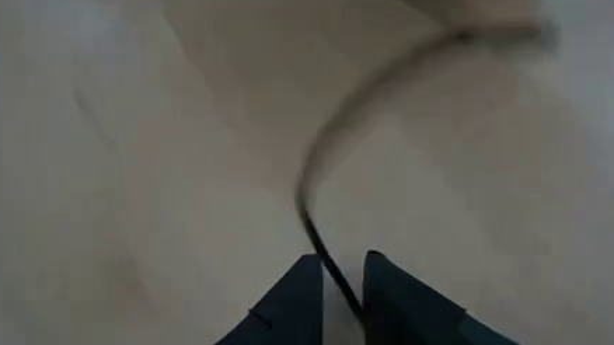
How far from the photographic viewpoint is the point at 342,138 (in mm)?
138

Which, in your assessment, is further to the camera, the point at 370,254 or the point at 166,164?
the point at 166,164

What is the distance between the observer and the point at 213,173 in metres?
0.14

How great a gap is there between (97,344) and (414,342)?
9.0 centimetres

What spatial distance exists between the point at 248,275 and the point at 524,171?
0.261ft

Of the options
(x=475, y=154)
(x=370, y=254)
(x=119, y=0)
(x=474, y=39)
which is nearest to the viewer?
(x=370, y=254)

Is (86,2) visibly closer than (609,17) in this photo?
No

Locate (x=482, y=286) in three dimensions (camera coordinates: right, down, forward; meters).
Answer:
(0.043, 0.028, 0.111)

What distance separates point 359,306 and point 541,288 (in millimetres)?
44

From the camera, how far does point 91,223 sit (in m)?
0.14

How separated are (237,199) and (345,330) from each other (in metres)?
0.05

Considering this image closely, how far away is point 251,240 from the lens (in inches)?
4.98

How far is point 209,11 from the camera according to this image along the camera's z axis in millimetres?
176

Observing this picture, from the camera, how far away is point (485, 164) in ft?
0.42

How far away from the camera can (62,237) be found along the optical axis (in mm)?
136

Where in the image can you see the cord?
(323, 253)

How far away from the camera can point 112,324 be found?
0.12m

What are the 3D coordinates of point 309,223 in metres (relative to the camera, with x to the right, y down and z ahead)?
(0.001, 0.014, 0.126)
